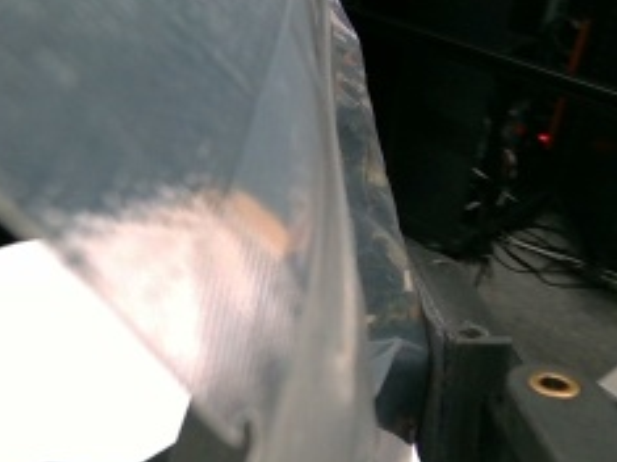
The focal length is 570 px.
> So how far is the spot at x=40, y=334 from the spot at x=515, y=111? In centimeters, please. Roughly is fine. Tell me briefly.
The spot at x=40, y=334 and the spot at x=515, y=111 are 167 centimetres apart.
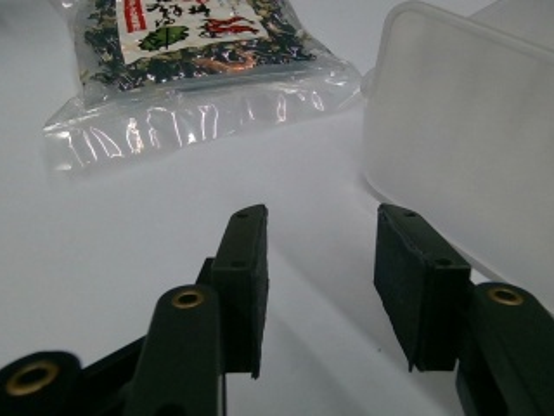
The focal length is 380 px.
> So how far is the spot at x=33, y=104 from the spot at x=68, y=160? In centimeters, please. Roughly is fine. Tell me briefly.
The spot at x=33, y=104 and the spot at x=68, y=160 are 7 centimetres apart.
